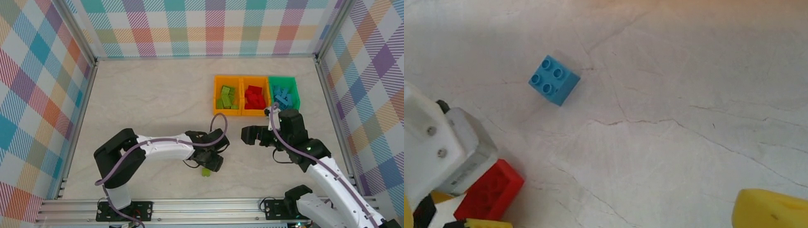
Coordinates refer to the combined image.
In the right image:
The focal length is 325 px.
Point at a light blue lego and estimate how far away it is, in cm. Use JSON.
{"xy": [554, 80], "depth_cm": 28.2}
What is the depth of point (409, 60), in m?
0.420
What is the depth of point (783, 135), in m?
0.209
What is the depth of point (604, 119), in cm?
27.0
